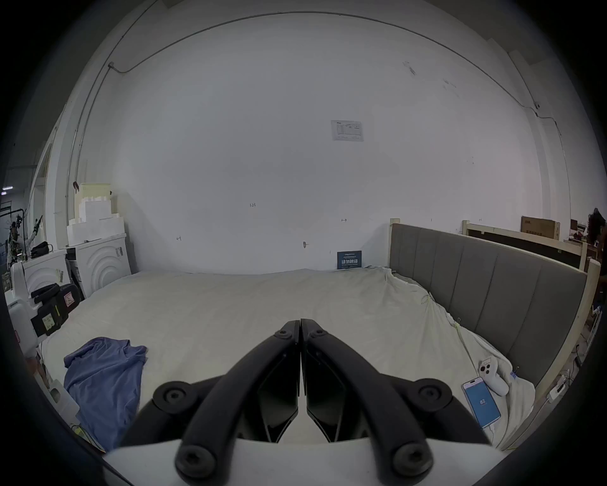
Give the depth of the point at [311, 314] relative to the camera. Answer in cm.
66.6 cm.
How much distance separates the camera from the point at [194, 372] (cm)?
35.1 cm.
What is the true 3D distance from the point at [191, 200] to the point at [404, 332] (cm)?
147.6 cm.
